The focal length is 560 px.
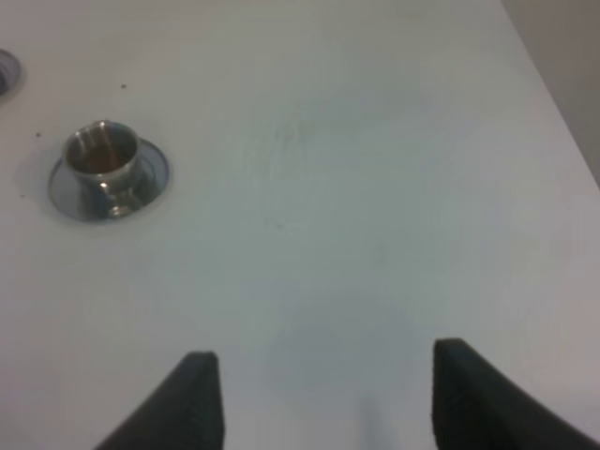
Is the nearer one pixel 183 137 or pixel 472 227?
pixel 472 227

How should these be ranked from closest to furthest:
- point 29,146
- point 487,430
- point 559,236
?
point 487,430 → point 559,236 → point 29,146

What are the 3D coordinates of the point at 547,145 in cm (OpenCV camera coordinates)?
(22.6, -7.5, 51.5)

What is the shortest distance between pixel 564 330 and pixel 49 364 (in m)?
0.35

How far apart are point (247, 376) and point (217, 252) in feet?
0.34

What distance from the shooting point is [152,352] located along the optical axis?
0.39 metres

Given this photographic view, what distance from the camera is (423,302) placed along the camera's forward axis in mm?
415

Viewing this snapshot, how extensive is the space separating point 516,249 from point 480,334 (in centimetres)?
8.4

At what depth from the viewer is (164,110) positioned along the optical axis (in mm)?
526

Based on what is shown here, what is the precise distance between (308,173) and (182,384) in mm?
395

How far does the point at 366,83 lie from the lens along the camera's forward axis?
1.836ft

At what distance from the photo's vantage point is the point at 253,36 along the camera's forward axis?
1.962ft

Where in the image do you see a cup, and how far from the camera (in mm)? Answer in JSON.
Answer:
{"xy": [100, 159], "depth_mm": 445}

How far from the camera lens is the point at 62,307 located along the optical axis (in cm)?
40.3

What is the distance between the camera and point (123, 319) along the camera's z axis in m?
0.40

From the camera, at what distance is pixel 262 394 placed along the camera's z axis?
37.1 centimetres

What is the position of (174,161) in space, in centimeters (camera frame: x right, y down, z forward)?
(-10.6, -5.8, 48.8)

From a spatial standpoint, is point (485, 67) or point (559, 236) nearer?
point (559, 236)
